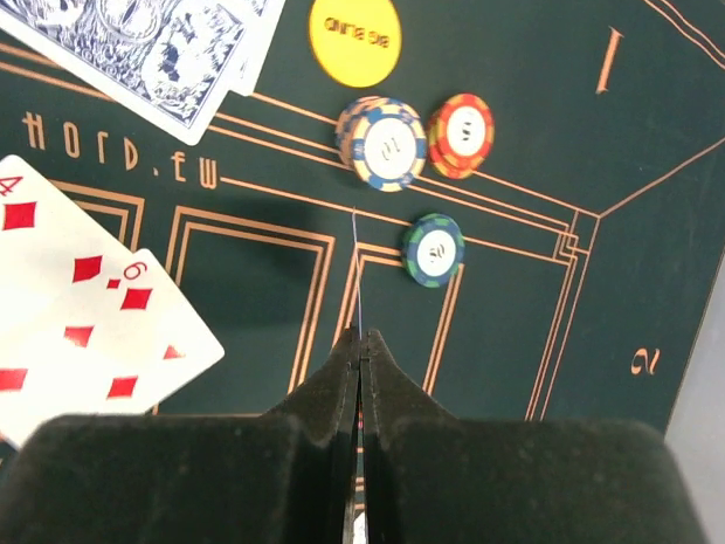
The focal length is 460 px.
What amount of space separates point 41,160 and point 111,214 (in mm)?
30

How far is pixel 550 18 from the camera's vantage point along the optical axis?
280 mm

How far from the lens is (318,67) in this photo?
0.217 meters

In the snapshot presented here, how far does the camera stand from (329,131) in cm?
22.7

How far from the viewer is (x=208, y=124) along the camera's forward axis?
199 mm

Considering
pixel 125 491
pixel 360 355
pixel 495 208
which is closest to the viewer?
pixel 125 491

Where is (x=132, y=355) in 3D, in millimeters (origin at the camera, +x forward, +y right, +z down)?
(203, -102, 37)

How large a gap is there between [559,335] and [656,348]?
0.495 feet

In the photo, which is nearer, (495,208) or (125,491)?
(125,491)

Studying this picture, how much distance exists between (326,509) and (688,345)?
1.723ft

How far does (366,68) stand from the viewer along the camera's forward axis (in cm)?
22.6

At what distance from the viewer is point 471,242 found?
287mm

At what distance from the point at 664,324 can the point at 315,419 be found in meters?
0.455

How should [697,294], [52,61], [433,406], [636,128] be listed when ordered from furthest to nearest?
[697,294]
[636,128]
[52,61]
[433,406]

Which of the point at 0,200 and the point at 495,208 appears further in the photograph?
the point at 495,208

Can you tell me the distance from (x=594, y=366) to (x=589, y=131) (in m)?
0.193

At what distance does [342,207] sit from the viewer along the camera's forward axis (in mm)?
239

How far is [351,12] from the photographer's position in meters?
0.217

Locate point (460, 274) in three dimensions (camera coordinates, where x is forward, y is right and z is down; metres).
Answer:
(0.288, 0.061, 0.002)

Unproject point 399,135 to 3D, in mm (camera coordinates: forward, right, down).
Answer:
(219, 18, -65)

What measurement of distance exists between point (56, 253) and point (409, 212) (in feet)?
0.557

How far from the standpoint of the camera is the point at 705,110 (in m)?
0.384

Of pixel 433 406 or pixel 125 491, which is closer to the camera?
pixel 125 491
